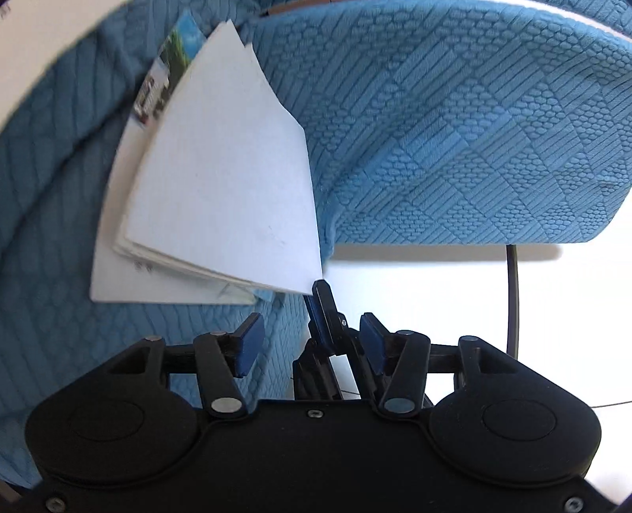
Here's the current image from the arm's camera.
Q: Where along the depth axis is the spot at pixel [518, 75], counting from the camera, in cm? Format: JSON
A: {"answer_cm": 20.1}
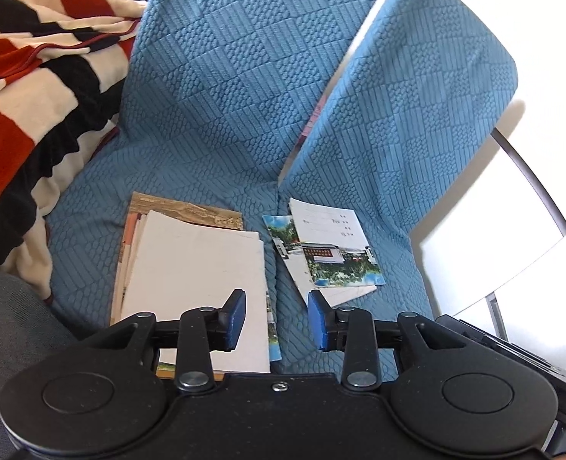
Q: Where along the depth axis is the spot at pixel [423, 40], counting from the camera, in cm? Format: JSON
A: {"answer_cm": 36.5}
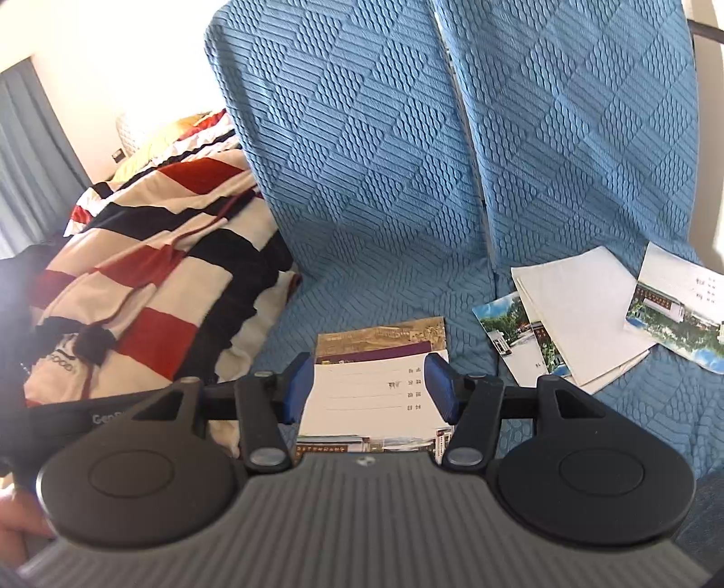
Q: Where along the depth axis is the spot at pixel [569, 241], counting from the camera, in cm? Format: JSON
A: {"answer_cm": 43.7}
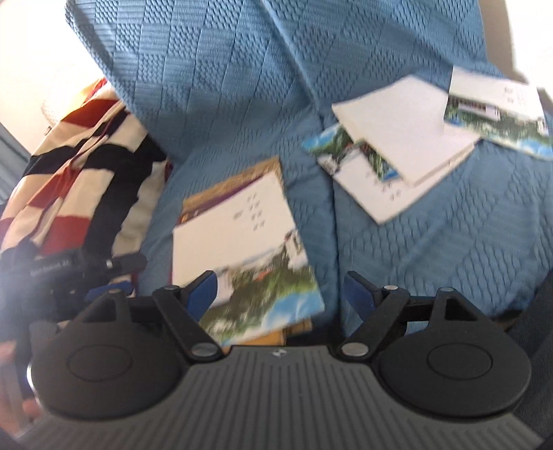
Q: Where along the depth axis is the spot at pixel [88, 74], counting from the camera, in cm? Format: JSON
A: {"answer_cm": 129.3}
